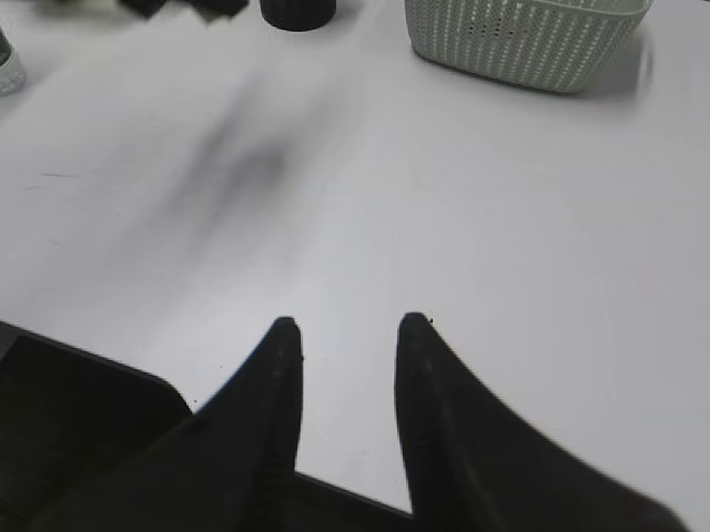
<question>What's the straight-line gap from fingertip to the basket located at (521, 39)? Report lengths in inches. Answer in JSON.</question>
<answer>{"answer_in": 15.4}</answer>
